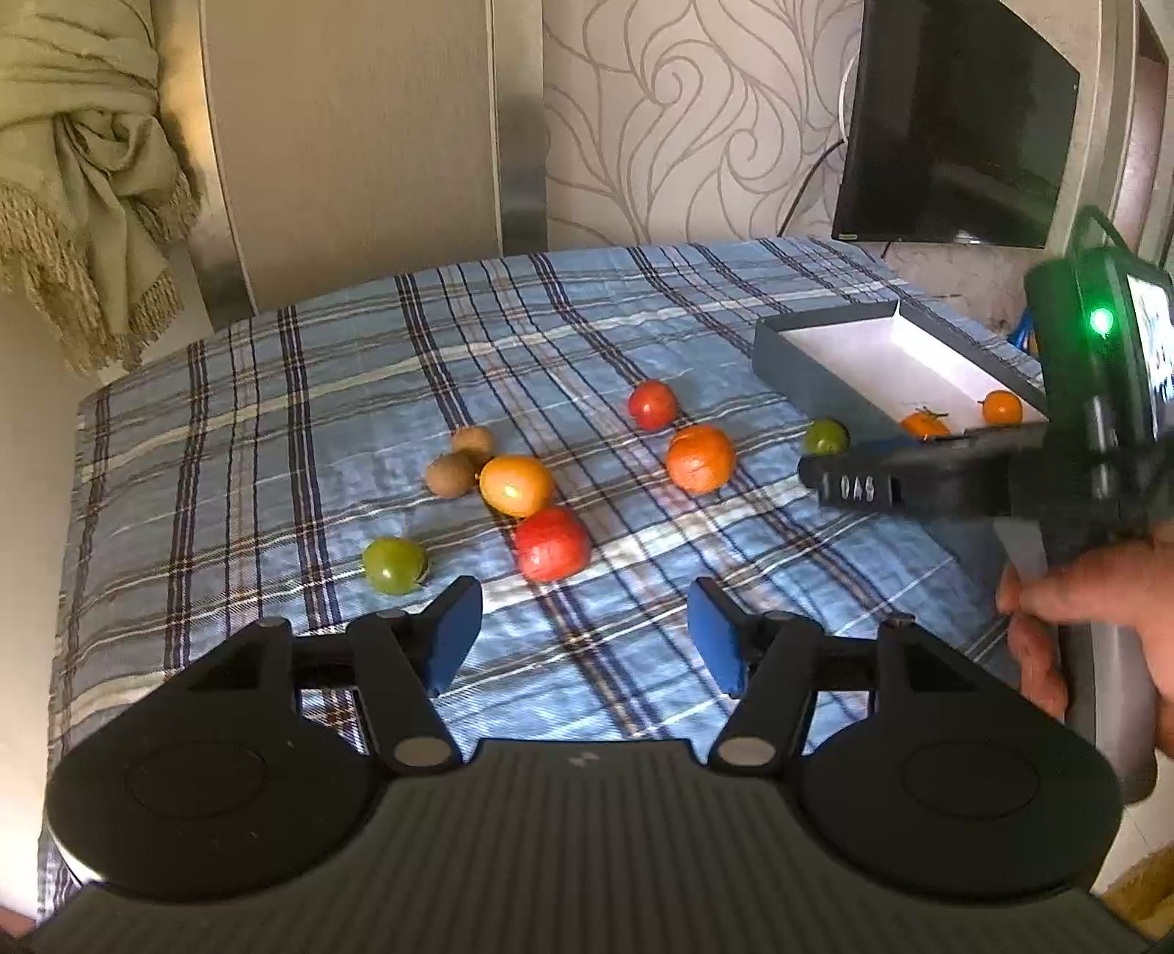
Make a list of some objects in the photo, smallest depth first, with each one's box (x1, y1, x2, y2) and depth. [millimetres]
1. green lime: [362, 537, 429, 595]; 233 mm
2. red tomato: [515, 506, 591, 582]; 240 mm
3. orange fruit: [478, 455, 555, 518]; 271 mm
4. orange fruit: [665, 425, 736, 495]; 283 mm
5. orange fruit: [900, 407, 951, 440]; 289 mm
6. blue plaid tablecloth: [49, 240, 1038, 765]; 305 mm
7. green lime: [803, 419, 849, 456]; 309 mm
8. orange fruit: [980, 390, 1024, 426]; 327 mm
9. red tomato: [627, 380, 678, 431]; 327 mm
10. gray box: [753, 300, 1046, 594]; 342 mm

